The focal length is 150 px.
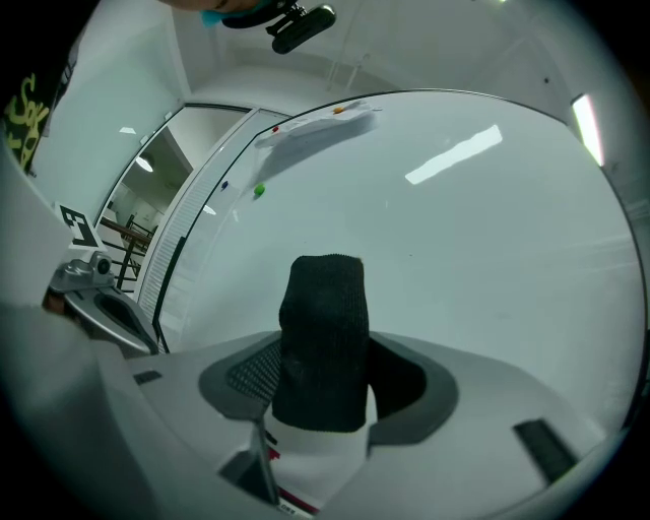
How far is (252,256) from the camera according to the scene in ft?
0.678

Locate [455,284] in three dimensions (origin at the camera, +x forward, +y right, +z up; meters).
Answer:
(0.098, 0.102, -0.021)

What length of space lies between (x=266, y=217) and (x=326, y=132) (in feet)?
0.763

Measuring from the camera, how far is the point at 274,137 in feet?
0.928

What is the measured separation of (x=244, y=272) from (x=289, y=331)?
153mm

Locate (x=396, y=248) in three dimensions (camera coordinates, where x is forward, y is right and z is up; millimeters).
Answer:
(130, 64, 9)

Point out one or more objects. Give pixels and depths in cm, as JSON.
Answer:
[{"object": "eraser", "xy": [323, 345], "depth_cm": 7.1}]

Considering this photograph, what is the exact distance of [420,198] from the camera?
0.138m

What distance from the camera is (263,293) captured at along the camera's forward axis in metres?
0.171

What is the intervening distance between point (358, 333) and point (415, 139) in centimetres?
26.2

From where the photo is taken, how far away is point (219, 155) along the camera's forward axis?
2.157 ft

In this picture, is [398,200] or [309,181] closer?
[398,200]

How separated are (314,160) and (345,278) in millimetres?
240

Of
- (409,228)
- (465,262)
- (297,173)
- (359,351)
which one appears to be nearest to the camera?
(359,351)

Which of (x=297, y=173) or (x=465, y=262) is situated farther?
(x=297, y=173)

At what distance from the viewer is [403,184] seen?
5.99 inches

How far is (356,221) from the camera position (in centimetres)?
15.8

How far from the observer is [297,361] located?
7.4cm
